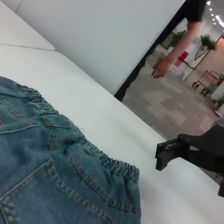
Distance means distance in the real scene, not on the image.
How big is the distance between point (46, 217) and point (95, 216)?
6.8 cm

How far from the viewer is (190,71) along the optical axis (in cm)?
453.1

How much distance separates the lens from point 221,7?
4302 mm

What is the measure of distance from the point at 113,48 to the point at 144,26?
105mm

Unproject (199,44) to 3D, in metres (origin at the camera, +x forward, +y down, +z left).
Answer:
(4.431, -0.861, -1.122)

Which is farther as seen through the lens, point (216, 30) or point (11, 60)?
point (216, 30)

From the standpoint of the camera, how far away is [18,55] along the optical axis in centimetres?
70.8

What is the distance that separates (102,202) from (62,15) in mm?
702

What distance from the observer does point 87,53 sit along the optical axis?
3.245 feet

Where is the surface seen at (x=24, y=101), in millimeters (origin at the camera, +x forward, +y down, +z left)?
(534, -16, 139)

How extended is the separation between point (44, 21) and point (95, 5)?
0.16 meters

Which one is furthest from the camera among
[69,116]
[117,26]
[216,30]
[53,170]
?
[216,30]

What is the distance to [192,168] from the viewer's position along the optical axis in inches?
31.56

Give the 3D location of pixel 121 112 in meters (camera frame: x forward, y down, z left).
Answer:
(0.833, 0.000, -0.023)

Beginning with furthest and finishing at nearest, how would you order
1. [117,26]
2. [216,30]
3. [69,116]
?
[216,30], [117,26], [69,116]

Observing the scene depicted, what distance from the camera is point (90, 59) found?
3.247 feet

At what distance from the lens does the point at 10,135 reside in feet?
1.30

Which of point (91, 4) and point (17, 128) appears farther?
point (91, 4)

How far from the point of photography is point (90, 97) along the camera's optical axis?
0.77m

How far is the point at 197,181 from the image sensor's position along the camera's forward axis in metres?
0.75

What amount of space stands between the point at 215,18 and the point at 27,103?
4222 mm

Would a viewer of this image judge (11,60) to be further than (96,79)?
No

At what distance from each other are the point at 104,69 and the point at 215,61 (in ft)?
12.19
